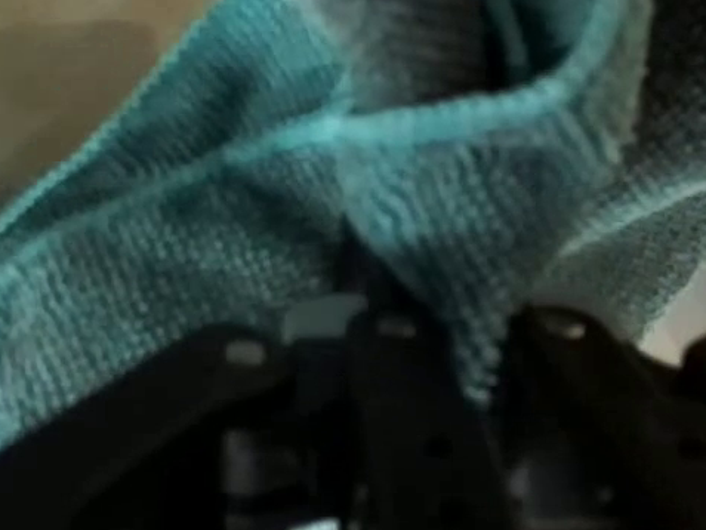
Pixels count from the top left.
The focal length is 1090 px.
How do point 376,197 and point 200,398 compare, which is closer to the camera? point 200,398
Which of point 333,313 or point 557,447 is the shorter distance from the camera? point 557,447
what depth is point 570,477 at
Answer in inches. 4.7
Estimate depth: point 520,43. Answer in inches. 5.4
If I'm looking through this camera, how far away is point 535,390, in inches? 5.1
If I drew a straight line from point 570,477 to point 200,398, how long would it be, in inches? 1.6
